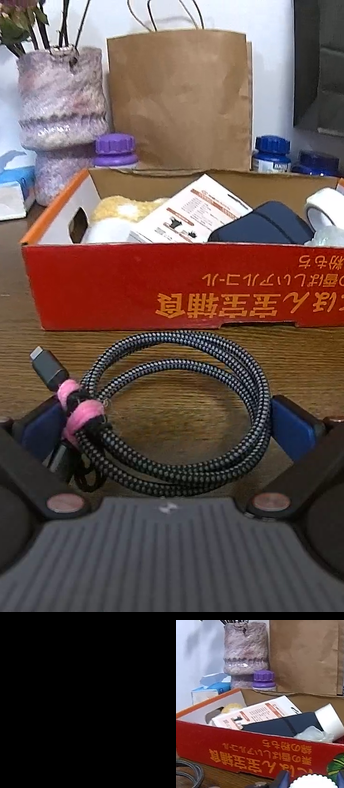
How far is the red cardboard box at pixel x=255, y=753 located from the spot at pixel x=285, y=655 in meters? Return JSON.

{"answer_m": 0.371}

Identify the one closer to the camera: the spot at pixel x=304, y=755 or the spot at pixel x=285, y=655. Return JSON.

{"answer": "spot at pixel x=304, y=755"}

How far is the spot at pixel x=264, y=676 located from the spot at pixel x=316, y=671 in meters? Return JSON.

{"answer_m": 0.134}

Estimate the camera's range to the red cardboard box at pixel x=255, y=753. Use meters. Return JSON.

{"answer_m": 0.264}

In this picture, how far from the camera is the spot at pixel x=316, y=671 in meters? Return JSON.

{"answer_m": 0.517}

Relative to the camera, is the spot at pixel x=222, y=780 nearer than the spot at pixel x=264, y=676? Return JSON.

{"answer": true}

What depth does the camera see the spot at pixel x=259, y=735 at in meters? Return JSON.

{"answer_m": 0.251}

camera to the spot at pixel x=203, y=751 distance pls
Use meters. Return JSON.

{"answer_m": 0.314}

